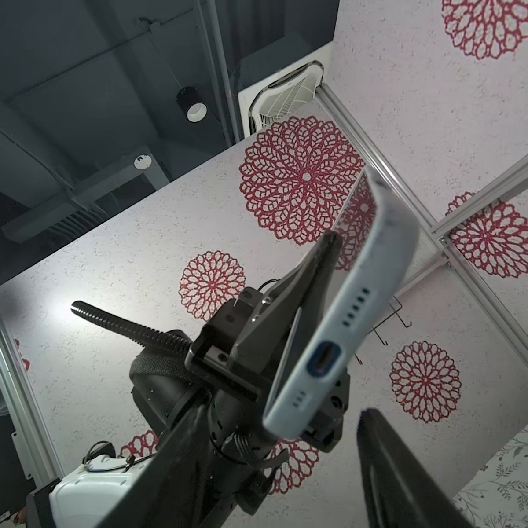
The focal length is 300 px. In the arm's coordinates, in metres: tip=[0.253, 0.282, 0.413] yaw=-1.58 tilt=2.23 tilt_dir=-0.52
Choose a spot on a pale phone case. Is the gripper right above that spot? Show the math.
Pale phone case: pixel (361, 292)
Going straight down, the gripper lands at: (282, 425)
Offset right in the image ≈ 0.032 m
Offset up in the image ≈ -0.040 m (as if seen from straight overhead; perspective puts the point's pixel above the landing spot)
Image right, in the arm's axes = (cos(yaw), sin(yaw)) = (cos(-1.58), sin(-1.58)) = (-0.009, -1.000)
Image up, in the arm's axes = (-sin(yaw), cos(yaw)) = (1.000, -0.009)
Move = offset right × image right + offset up × image up = 0.032 × (-0.009, -1.000) + (-0.040) × (1.000, -0.009) = (-0.040, -0.032) m
New position = tip + move = (0.253, 0.282) + (-0.040, -0.032) = (0.213, 0.250) m
Distance to move = √((-0.040)² + (-0.032)²) = 0.051 m
Lined up (within 0.02 m)? 0.051 ≥ 0.02, so no
